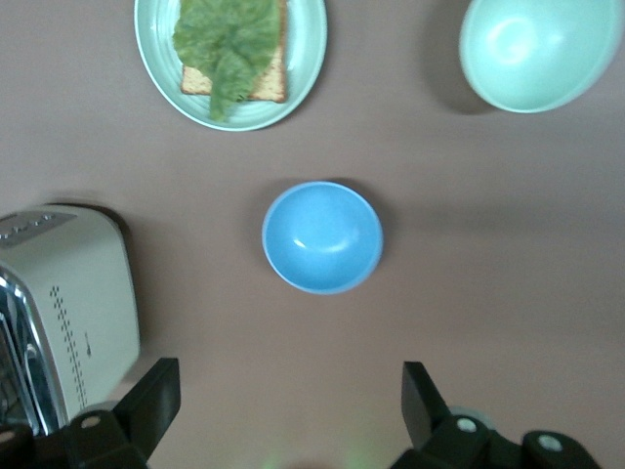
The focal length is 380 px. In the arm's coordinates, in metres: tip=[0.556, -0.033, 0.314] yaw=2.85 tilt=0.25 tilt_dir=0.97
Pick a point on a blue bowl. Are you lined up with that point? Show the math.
Blue bowl: pixel (322, 230)
Where the gripper would land: (326, 208)
Gap right in the picture ≈ -0.004 m
Gap up in the picture ≈ -0.028 m
Picture right, in the arm's axes = (cos(yaw), sin(yaw)) = (cos(2.85), sin(2.85)) = (-0.958, 0.287)
Picture up, in the arm's axes = (-sin(yaw), cos(yaw)) = (-0.287, -0.958)
Move = gap right * picture right + gap up * picture up = -0.004 * (-0.958, 0.287) + (-0.028) * (-0.287, -0.958) = (0.012, 0.026) m
Target = tip + move = (0.556, -0.033) + (0.012, 0.026) = (0.568, -0.007) m
Length of the move = sqrt(0.012^2 + 0.026^2) = 0.029 m
Lined up (within 0.02 m)? 0.029 >= 0.02, so no
